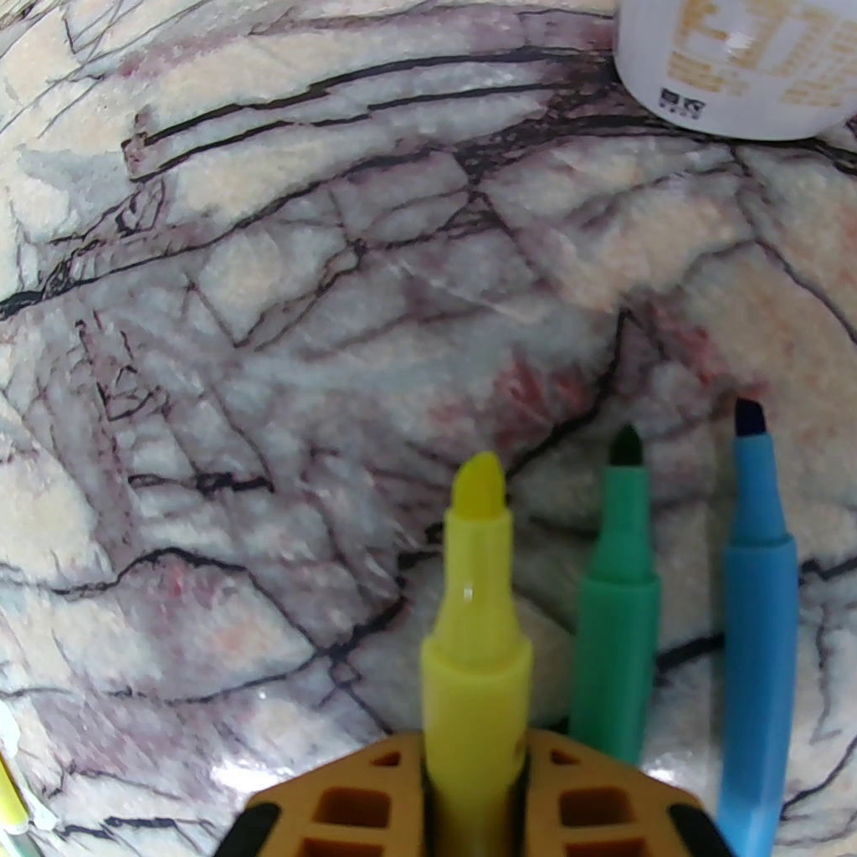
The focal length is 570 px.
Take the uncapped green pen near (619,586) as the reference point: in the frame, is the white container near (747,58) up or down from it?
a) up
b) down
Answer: a
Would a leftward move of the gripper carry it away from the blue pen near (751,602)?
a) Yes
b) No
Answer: a
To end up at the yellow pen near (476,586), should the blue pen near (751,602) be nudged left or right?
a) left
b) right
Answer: a
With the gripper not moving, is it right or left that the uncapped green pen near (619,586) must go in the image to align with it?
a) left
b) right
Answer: a
